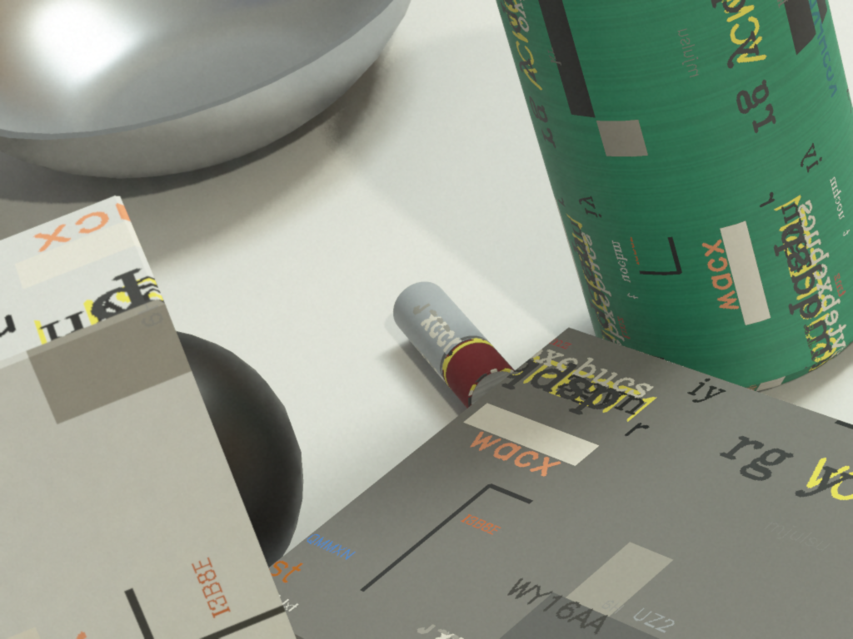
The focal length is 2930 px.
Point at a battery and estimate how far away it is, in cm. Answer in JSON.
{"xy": [449, 341], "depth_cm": 69.5}
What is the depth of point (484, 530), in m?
0.603
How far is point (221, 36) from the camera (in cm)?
88.9
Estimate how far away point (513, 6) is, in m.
0.627
